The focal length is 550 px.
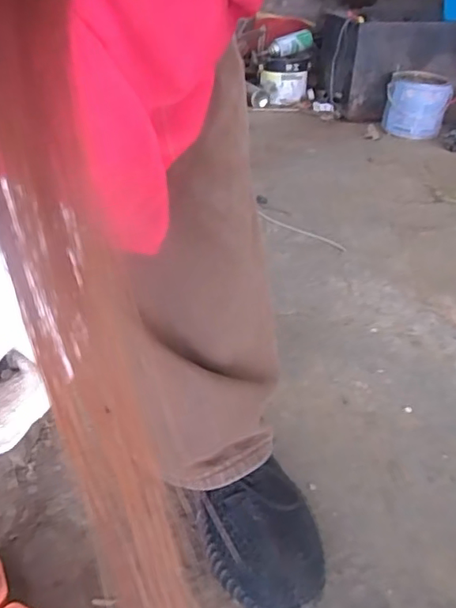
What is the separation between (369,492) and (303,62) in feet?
4.693

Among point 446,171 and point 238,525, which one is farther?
point 446,171

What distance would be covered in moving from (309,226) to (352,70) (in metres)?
0.697

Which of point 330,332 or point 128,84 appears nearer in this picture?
point 128,84

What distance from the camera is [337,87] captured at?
1.594 meters

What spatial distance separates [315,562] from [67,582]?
213mm

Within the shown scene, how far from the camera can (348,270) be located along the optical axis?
0.940 m

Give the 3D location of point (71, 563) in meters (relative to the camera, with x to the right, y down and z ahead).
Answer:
(-0.144, 0.224, 0.527)

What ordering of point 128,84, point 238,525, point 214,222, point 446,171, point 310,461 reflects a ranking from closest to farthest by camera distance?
point 128,84 → point 214,222 → point 238,525 → point 310,461 → point 446,171

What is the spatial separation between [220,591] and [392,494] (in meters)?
0.198

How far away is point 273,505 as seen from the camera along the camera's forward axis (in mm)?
520

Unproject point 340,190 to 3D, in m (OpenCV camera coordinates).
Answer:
(0.247, -0.269, 1.240)

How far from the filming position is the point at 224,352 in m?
0.529

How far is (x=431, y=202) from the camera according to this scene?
1.182 meters

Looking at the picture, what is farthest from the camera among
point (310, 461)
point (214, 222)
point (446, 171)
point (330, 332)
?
point (446, 171)

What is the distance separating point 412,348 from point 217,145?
49.4cm

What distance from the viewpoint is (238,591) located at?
502 mm

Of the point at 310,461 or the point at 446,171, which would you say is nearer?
the point at 310,461

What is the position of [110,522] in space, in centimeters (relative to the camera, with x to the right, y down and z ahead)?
(-11.6, 19.9, 55.7)

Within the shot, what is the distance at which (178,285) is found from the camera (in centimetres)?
48.2

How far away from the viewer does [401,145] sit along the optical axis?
4.705 ft

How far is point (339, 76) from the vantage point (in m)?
1.567

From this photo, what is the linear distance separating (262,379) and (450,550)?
0.224 meters
